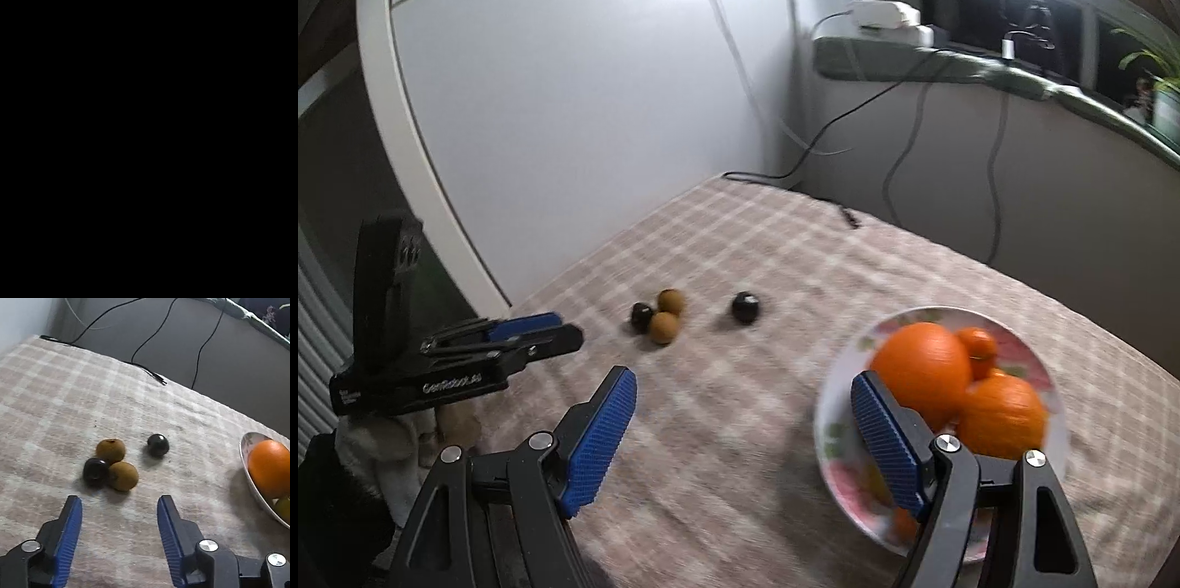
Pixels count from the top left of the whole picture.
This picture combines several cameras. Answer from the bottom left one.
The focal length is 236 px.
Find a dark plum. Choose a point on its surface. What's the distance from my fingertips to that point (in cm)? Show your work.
Where the fingertips would meet: at (120, 503), depth ≈ 13.1 cm
Dark plum: at (95, 472), depth ≈ 18.9 cm
Ahead = object depth - fingertip depth = 18.9 - 13.1 = 5.8 cm
Right of the fingertips ≈ -2.0 cm
Down from the fingertips ≈ -1.0 cm
Distance = sqrt(ahead^2 + right^2 + down^2) = sqrt(5.8^2 + (-2.0)^2 + (-1.0)^2) = 6.2 cm
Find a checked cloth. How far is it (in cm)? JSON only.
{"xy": [18, 424], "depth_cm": 21.3}
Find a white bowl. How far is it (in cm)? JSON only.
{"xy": [258, 489], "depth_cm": 24.0}
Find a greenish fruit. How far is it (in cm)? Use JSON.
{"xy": [287, 507], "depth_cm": 21.3}
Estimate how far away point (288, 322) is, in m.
1.007
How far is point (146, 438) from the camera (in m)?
0.269
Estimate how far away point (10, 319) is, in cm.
28.9
